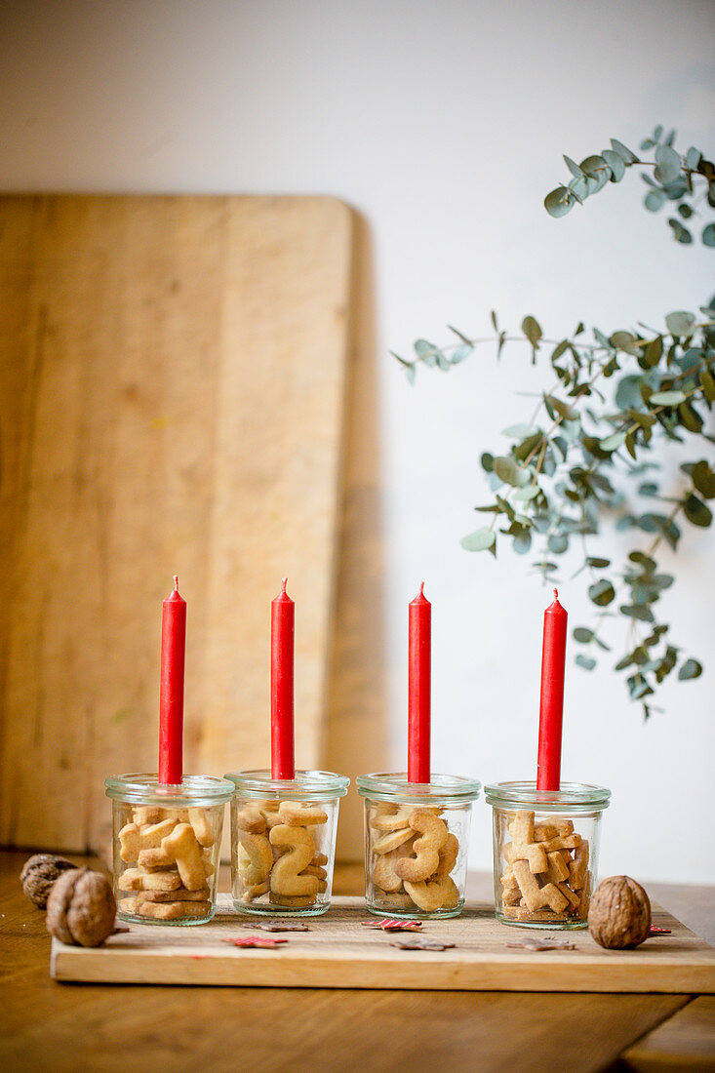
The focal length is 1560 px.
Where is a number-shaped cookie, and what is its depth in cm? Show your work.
Pixel: (294, 861)
Edges: (288, 824), (297, 897)
Span in the image = √((297 − 288)² + (897 − 824)²) = 74 px
Physical span ≈ 4.2 cm
Depth = focal length × physical span / span in the image = 1560 × 4.2 / 74 = 88.5 cm
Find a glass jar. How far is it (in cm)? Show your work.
Pixel: (417, 844)
Edges: (415, 916), (417, 782)
Span in the image = √((417 − 415)² + (916 − 782)²) = 134 px
Physical span ≈ 7.9 cm
Depth = focal length × physical span / span in the image = 1560 × 7.9 / 134 = 92.0 cm
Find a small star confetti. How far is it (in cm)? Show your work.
Pixel: (543, 943)
Edges: (507, 943), (575, 944)
Span in the image = √((575 − 507)² + (944 − 943)²) = 68 px
Physical span ≈ 3.8 cm
Depth = focal length × physical span / span in the image = 1560 × 3.8 / 68 = 87.2 cm
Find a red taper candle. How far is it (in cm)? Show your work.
Pixel: (172, 690)
Edges: (170, 784), (174, 575)
Span in the image = √((174 − 170)² + (784 − 575)²) = 209 px
Physical span ≈ 12.2 cm
Depth = focal length × physical span / span in the image = 1560 × 12.2 / 209 = 91.1 cm
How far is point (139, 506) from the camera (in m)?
1.214
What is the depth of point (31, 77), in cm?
127.7
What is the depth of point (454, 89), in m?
1.232
